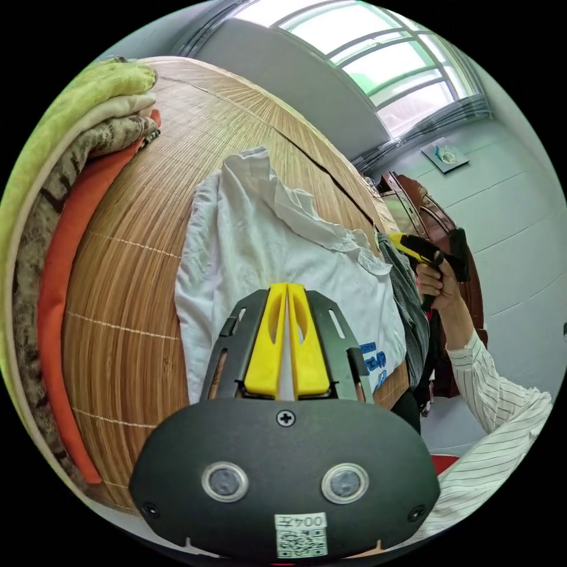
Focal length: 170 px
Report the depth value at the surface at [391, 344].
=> 60.5 centimeters or so.
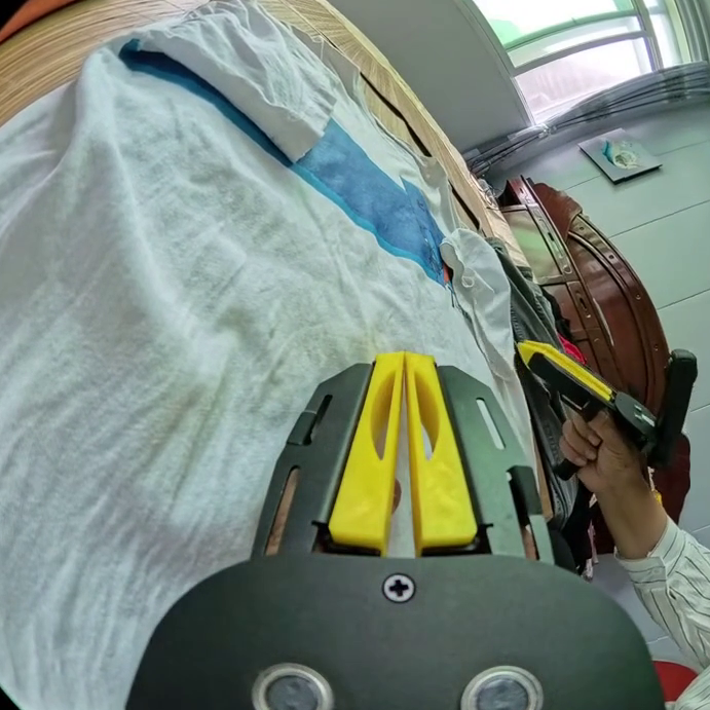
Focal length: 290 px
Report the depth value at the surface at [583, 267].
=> 193.5 centimeters or so.
